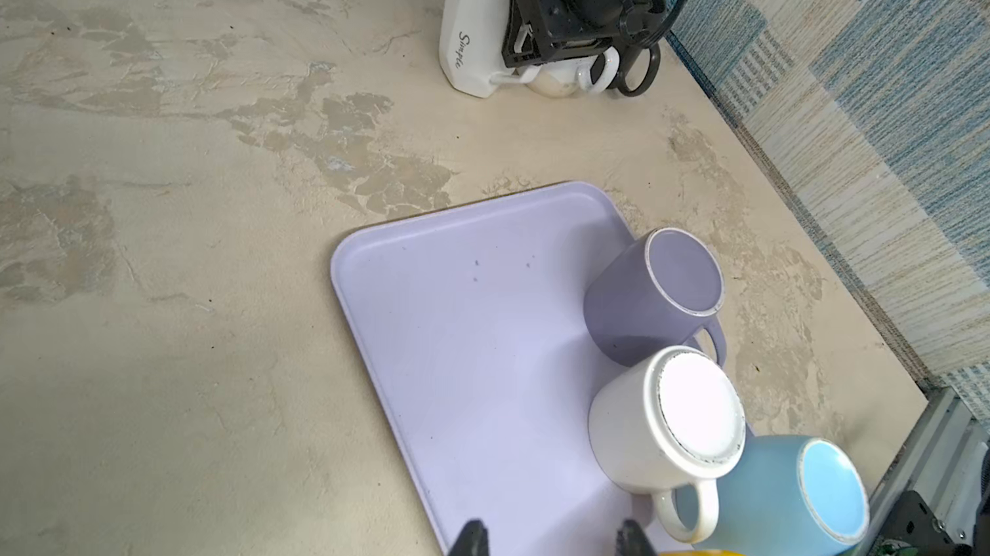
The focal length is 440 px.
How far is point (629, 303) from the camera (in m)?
0.333
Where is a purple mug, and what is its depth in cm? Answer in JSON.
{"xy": [654, 297], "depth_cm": 31.4}
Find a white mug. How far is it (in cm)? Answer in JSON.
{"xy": [667, 412], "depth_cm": 27.5}
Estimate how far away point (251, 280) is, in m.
0.290
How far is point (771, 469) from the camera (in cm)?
28.2
